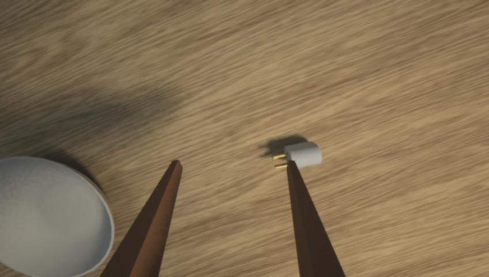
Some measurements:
The charger at x=300, y=154 is to the right of the end effector, true? True or false? True.
Which way is the bowl at x=52, y=219 from the gripper, left or right? left
how far left-right is the surface at x=127, y=26 relative to the hand
I need it in m. 0.122 to the left
what sideways move puts the gripper in line with the surface at x=479, y=48 (m)? 0.270 to the right
Given the gripper's current pointing direction, how far ahead of the fingertips is the bowl at x=52, y=219 (m)? Number only. 0.020
How far forward, along the gripper's axis, is the surface at x=479, y=48 from the tips of the jaws (m)? Number only. 0.160
The charger at x=300, y=154: how far in front of the fingers, along the direction the hand points (m)? Number only. 0.062
